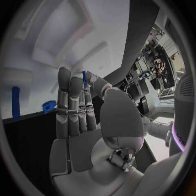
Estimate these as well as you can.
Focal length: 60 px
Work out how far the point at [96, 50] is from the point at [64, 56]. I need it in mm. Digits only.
58
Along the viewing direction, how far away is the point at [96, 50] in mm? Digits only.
91
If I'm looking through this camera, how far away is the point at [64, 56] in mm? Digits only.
69
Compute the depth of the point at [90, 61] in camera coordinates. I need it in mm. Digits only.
108
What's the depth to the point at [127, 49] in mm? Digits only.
127
